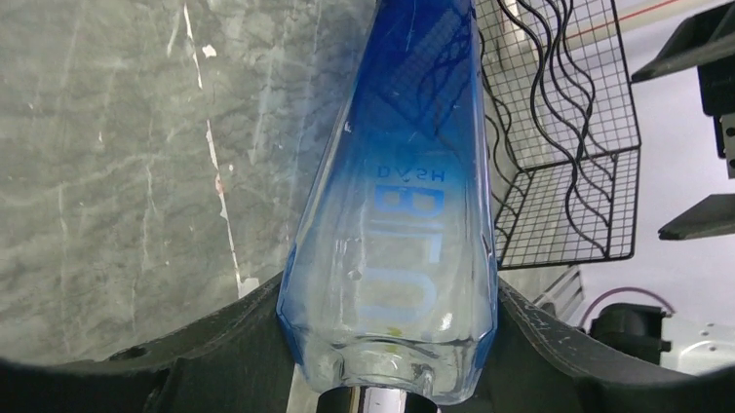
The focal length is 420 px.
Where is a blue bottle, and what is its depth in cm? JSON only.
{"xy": [386, 310], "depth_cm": 11.2}
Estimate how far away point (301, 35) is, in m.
0.270
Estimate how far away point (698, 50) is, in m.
0.197
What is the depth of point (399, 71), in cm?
18.4
